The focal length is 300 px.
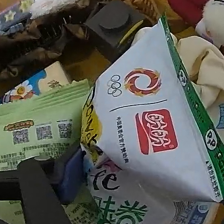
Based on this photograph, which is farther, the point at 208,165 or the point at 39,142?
the point at 39,142

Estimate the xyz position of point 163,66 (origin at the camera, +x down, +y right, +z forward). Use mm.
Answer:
(-17, 20, 114)

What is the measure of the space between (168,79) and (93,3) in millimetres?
129

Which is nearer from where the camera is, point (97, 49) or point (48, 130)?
point (48, 130)

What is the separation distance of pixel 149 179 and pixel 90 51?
16.3cm

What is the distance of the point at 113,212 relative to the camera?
117 mm

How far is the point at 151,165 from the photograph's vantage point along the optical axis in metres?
0.099

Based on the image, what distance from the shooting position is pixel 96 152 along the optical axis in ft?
0.386

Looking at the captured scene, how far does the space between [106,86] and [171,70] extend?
0.027 metres

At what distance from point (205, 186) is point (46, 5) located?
180 millimetres

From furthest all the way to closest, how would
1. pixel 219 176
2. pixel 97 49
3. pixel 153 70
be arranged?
pixel 97 49, pixel 153 70, pixel 219 176

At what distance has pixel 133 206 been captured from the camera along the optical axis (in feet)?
0.381

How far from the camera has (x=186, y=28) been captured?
0.230m

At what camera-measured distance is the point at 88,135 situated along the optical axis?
0.119 meters

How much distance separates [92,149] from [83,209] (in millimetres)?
27

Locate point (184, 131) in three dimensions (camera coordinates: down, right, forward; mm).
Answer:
(7, 24, 99)

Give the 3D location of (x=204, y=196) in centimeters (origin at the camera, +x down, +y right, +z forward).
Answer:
(2.7, 2.8, 8.9)

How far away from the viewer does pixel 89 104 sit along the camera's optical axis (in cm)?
12.8

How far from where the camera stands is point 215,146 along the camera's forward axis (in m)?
0.093

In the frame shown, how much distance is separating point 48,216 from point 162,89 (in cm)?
6.3

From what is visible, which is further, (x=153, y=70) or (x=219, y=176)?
(x=153, y=70)

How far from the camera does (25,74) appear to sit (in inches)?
9.33

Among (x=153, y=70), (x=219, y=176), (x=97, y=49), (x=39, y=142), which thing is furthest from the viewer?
(x=97, y=49)
